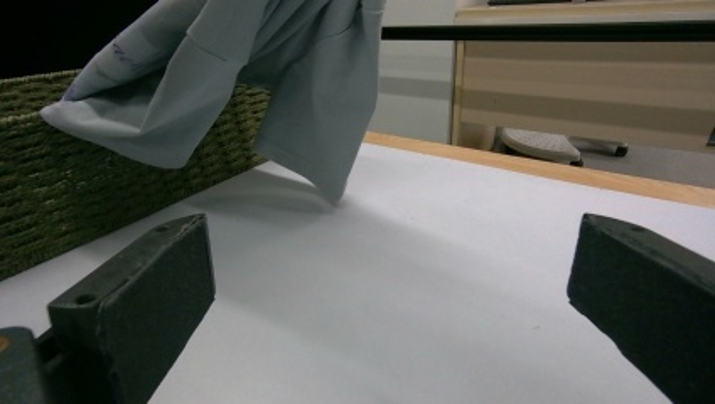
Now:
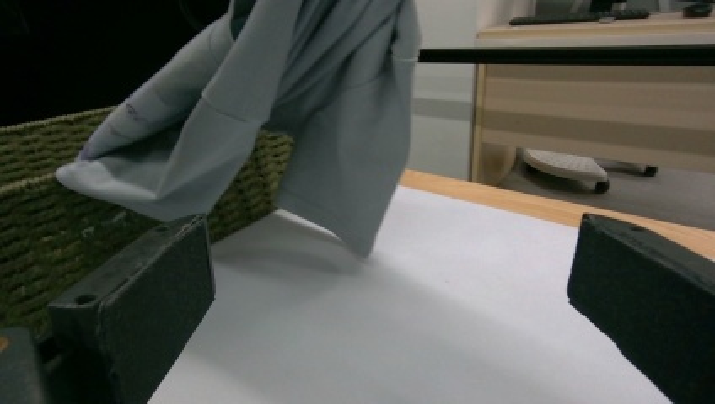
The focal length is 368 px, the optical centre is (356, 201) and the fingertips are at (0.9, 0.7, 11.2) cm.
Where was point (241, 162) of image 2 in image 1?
[222, 106]
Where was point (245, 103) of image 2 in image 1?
[226, 43]
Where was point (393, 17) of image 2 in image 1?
out of view
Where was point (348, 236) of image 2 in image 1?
[320, 181]
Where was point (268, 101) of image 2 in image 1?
[248, 45]
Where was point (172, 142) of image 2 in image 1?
[156, 83]
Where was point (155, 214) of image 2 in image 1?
[140, 157]
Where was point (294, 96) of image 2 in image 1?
[271, 49]
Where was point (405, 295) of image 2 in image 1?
[377, 231]
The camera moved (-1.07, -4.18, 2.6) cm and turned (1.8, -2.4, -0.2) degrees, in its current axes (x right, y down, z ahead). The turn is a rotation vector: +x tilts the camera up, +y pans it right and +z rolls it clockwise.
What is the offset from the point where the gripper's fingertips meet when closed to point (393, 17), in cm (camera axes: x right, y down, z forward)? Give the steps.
In image 1: out of view, so can't triangulate
Estimated depth ≈ 23.4 cm
Right of the camera = (x − centre x) × depth / focal length = (393 − 356) × 23.4 / 368 = 2.4 cm
Down from the camera = (y − centre y) × depth / focal length = (17 − 201) × 23.4 / 368 = -11.7 cm
From the fingertips = (right, down, depth) − fingertips = (2.4, -11.7, 23.4) − (0.9, 0.7, 11.2) = (1.5, -12.4, 12.2) cm
Between the fingers? no
